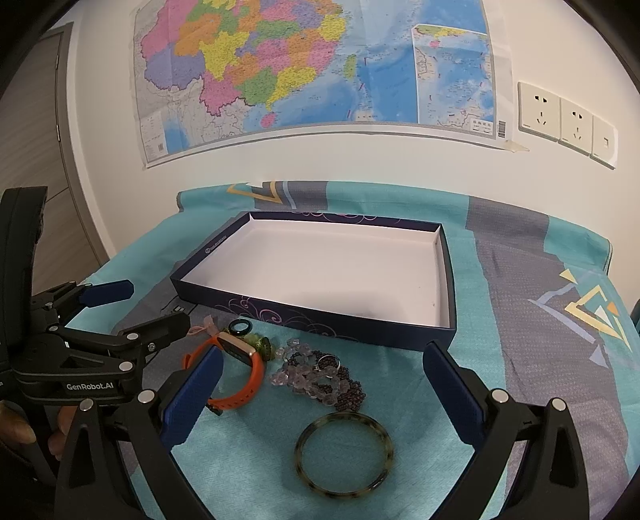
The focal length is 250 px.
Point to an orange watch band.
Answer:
(256, 372)

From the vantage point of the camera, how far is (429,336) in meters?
0.169

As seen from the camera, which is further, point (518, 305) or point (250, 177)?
point (250, 177)

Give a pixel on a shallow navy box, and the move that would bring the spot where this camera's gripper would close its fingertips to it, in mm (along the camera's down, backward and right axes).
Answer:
(320, 320), offset (-2, -66, -2)

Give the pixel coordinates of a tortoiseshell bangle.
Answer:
[343,456]

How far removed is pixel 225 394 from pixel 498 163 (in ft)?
1.579

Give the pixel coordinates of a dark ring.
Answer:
(239, 327)

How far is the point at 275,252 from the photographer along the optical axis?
325mm

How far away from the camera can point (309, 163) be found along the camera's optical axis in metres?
0.430

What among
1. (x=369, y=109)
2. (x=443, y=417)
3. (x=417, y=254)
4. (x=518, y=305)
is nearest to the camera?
(x=443, y=417)

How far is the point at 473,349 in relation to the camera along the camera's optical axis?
17.4cm

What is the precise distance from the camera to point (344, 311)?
0.750 ft

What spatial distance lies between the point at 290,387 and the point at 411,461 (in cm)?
10.1

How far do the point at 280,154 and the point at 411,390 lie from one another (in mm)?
454

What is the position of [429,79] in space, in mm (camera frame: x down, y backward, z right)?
(-309, -264, 169)

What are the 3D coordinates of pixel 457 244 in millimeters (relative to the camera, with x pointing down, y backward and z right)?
(-45, -299, 187)

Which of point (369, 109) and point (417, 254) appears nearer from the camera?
point (417, 254)

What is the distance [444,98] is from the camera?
27.4 centimetres

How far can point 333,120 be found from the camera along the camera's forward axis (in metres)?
0.364

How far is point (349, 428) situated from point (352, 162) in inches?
15.80

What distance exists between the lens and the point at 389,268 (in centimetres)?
27.5

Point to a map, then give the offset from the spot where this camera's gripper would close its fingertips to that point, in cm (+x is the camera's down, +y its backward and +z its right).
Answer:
(312, 67), offset (-39.9, -18.1, -1.6)
